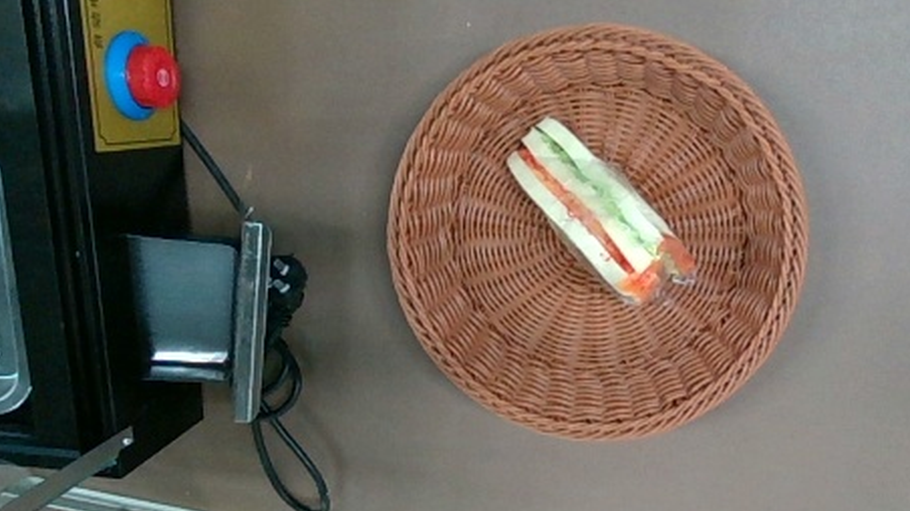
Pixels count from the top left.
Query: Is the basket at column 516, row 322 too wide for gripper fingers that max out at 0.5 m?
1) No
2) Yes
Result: 1)
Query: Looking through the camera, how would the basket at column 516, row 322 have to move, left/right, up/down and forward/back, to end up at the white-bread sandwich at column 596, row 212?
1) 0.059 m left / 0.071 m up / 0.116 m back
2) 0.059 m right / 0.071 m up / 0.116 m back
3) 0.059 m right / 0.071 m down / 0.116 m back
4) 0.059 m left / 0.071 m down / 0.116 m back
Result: 2)
